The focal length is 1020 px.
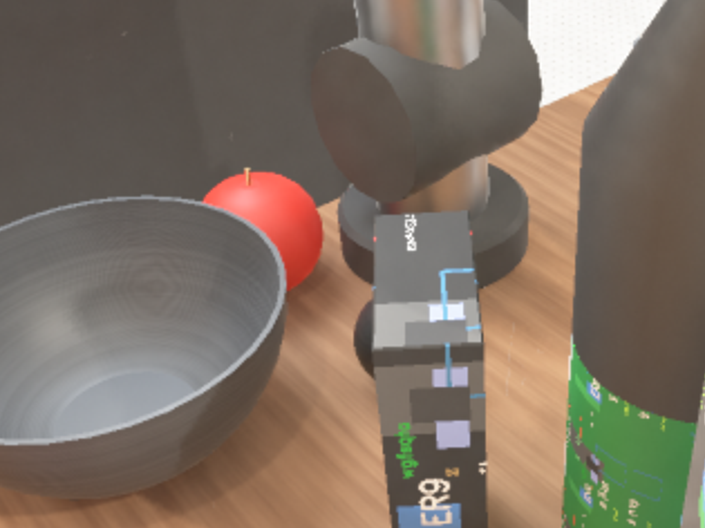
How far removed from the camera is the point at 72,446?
0.435 meters

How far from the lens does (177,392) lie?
57.2cm

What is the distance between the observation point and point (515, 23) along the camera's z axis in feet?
1.944

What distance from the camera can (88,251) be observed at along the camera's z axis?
59.7 cm

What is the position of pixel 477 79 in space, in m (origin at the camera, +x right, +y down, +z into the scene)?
(0.070, -0.103, 0.571)

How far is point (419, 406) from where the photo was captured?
0.359m

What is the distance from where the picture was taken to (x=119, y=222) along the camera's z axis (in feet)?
1.947

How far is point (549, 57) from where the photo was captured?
8.116 ft

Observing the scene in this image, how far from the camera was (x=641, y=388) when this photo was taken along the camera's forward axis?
31.2cm

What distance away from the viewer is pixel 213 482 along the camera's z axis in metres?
0.520
